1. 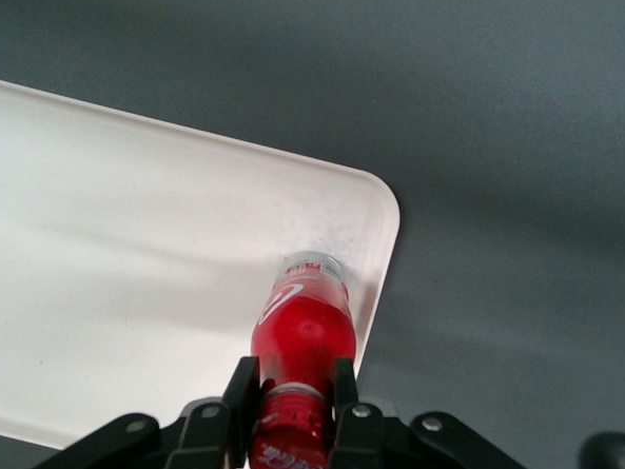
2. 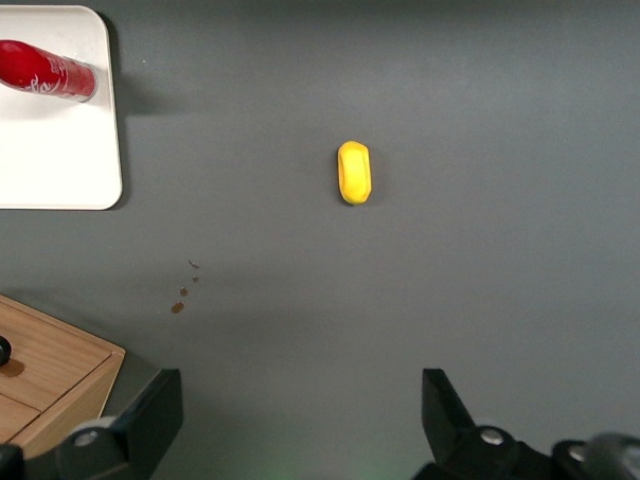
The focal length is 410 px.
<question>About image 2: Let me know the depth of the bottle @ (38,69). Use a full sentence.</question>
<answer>The camera is separated from the bottle @ (38,69) by 44.8cm.</answer>
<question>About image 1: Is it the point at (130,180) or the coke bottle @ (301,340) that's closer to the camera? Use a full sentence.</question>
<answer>Looking at the point at (130,180) and the coke bottle @ (301,340), the camera sits closer to the coke bottle @ (301,340).</answer>
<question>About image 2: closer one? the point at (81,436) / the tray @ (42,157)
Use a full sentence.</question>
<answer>Of the point at (81,436) and the tray @ (42,157), the shallower in depth is the point at (81,436).</answer>
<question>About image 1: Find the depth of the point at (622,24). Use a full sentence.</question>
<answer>The camera's distance to the point at (622,24) comes out to 27.8cm.</answer>
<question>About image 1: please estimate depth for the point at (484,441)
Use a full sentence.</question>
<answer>The camera depth at the point at (484,441) is 9.4cm.</answer>
